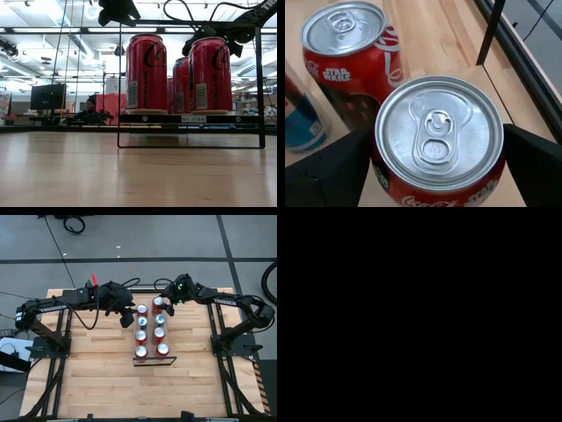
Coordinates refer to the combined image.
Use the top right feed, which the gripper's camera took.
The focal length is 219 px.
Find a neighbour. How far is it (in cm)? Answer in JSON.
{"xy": [350, 60], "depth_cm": 12.9}
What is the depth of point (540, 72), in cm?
30.3
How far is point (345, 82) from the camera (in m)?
0.134
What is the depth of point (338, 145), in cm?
8.1
